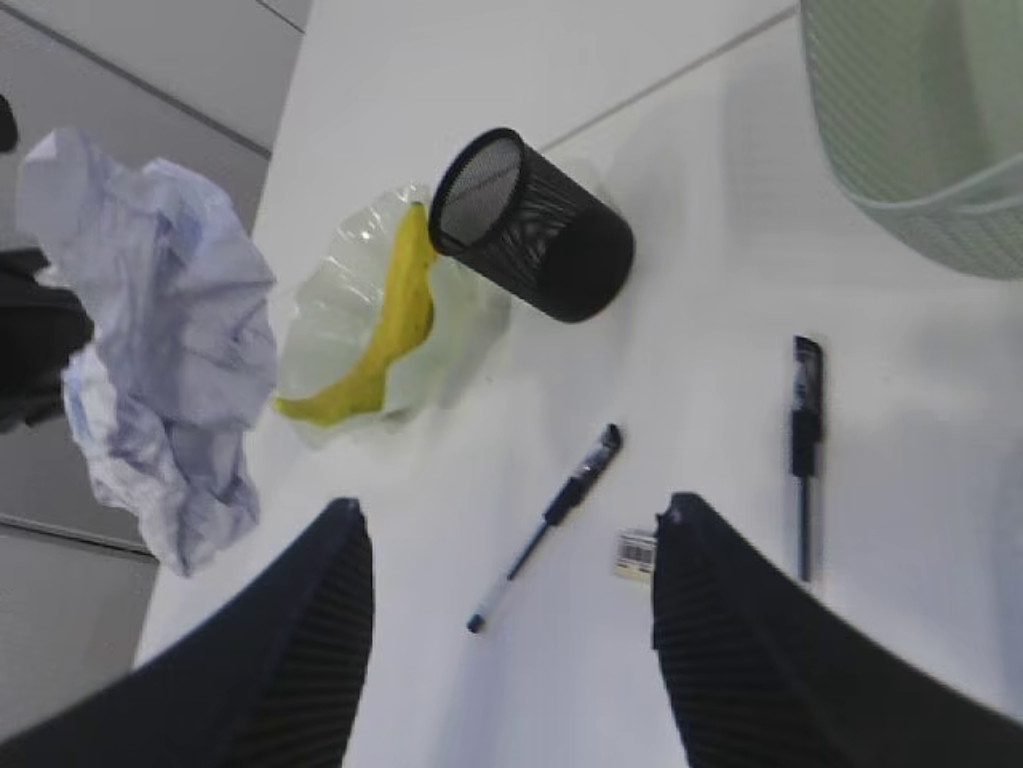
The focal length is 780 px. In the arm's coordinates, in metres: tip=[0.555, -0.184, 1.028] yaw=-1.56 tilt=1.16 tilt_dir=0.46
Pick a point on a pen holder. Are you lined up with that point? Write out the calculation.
Pen holder: pixel (536, 232)
Going straight down, the gripper lands at: (1005, 683)
Error right in the picture ≈ -0.145 m
Error up in the picture ≈ 0.249 m
Picture right, in the arm's axes = (cos(yaw), sin(yaw)) = (cos(-1.56), sin(-1.56)) = (0.011, -1.000)
Picture up, in the arm's axes = (-sin(yaw), cos(yaw)) = (1.000, 0.011)
Move = error right * picture right + error up * picture up = -0.145 * (0.011, -1.000) + 0.249 * (1.000, 0.011) = (0.247, 0.148) m
Goal = tip + move = (0.555, -0.184) + (0.247, 0.148) = (0.802, -0.036) m
Distance to move = sqrt(0.247^2 + 0.148^2) = 0.288 m
Lined up (within 0.02 m)? 0.288 >= 0.02, so no
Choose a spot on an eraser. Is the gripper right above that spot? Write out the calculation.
Eraser: pixel (638, 554)
Going straight down, the gripper lands at: (1005, 683)
Error right in the picture ≈ -0.149 m
Error up in the picture ≈ 0.080 m
Picture right, in the arm's axes = (cos(yaw), sin(yaw)) = (cos(-1.56), sin(-1.56)) = (0.011, -1.000)
Picture up, in the arm's axes = (-sin(yaw), cos(yaw)) = (1.000, 0.011)
Move = error right * picture right + error up * picture up = -0.149 * (0.011, -1.000) + 0.080 * (1.000, 0.011) = (0.078, 0.150) m
Goal = tip + move = (0.555, -0.184) + (0.078, 0.150) = (0.633, -0.034) m
Distance to move = sqrt(0.078^2 + 0.150^2) = 0.169 m
Lined up (within 0.02 m)? 0.169 >= 0.02, so no
